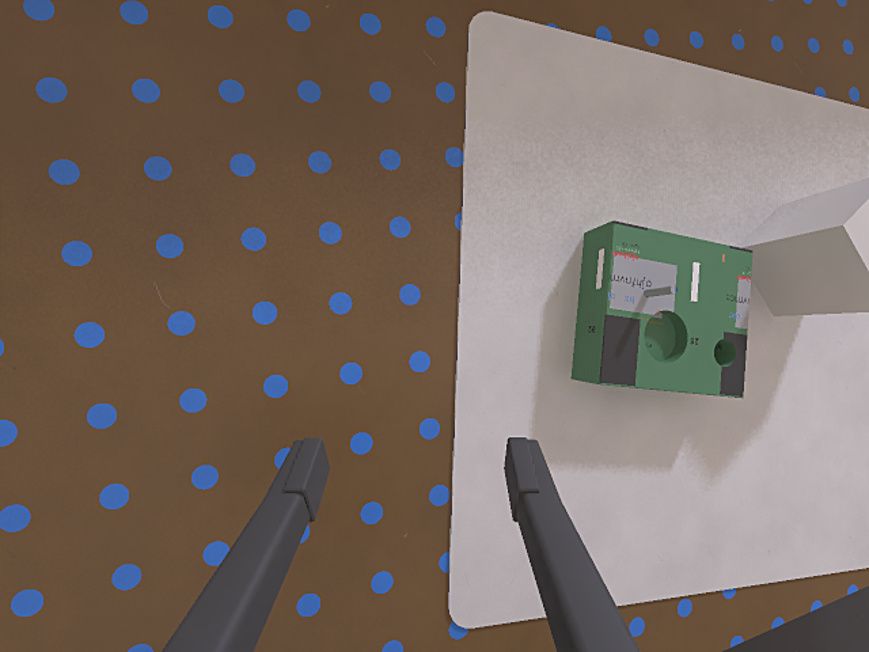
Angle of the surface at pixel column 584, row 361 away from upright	0 deg
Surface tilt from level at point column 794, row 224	90 deg
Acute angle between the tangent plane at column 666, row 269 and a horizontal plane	0 deg
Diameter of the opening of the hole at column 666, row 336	3 cm
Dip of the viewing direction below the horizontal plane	76 deg
